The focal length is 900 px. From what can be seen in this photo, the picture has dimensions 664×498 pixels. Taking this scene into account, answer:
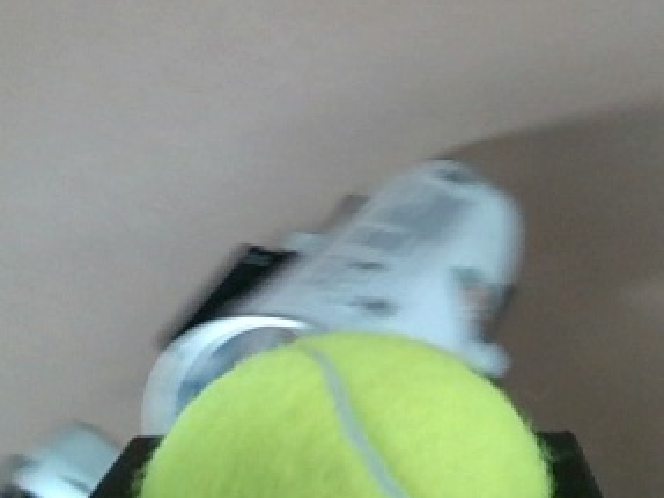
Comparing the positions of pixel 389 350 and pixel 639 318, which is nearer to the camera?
pixel 389 350

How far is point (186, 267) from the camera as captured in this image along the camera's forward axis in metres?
0.502

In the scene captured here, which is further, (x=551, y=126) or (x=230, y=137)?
(x=230, y=137)

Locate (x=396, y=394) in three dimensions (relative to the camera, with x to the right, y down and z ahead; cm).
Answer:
(1.0, 2.1, 13.5)

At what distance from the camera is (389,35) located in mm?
420

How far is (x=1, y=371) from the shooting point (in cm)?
57.1

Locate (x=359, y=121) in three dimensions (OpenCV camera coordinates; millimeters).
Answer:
(14, -63, 439)

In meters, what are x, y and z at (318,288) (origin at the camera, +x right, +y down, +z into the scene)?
(-0.003, 0.011, 0.261)

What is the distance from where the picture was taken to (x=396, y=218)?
1.068 ft

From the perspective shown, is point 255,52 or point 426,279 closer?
point 426,279

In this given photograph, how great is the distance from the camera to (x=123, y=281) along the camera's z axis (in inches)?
20.43

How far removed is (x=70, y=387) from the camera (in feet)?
1.823

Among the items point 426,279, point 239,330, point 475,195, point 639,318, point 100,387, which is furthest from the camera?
point 100,387

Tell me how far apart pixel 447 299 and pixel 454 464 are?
172 mm

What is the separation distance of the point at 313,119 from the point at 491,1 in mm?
107

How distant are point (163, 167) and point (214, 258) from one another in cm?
5.5

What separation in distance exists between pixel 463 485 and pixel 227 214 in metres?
0.366

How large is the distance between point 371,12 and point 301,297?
8.25 inches

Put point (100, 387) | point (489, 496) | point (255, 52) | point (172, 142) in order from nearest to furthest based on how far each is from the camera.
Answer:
1. point (489, 496)
2. point (255, 52)
3. point (172, 142)
4. point (100, 387)

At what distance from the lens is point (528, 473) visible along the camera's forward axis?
13.3 cm

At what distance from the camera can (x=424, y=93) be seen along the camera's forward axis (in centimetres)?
42.2

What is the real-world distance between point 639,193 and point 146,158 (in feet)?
0.843

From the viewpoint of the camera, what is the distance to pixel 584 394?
439 millimetres
